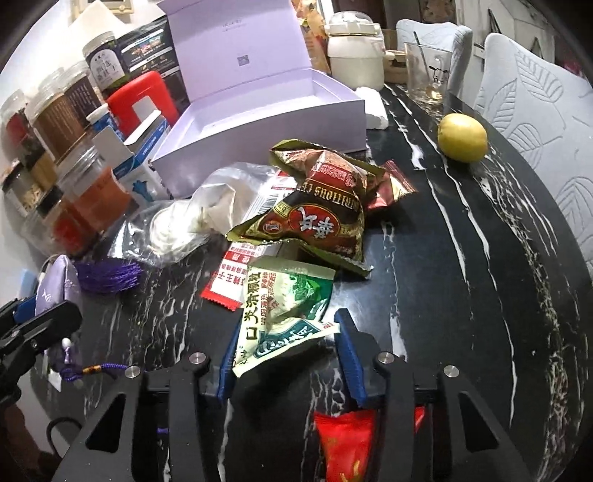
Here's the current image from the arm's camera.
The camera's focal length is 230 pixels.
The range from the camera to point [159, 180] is 220 mm.
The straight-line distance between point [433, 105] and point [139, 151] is 438 mm.
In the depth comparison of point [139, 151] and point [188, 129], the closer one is point [139, 151].
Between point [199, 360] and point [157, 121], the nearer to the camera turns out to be point [199, 360].
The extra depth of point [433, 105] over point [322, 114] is 94 mm.
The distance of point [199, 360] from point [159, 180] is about 224 mm.
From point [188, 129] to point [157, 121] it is 70 mm.
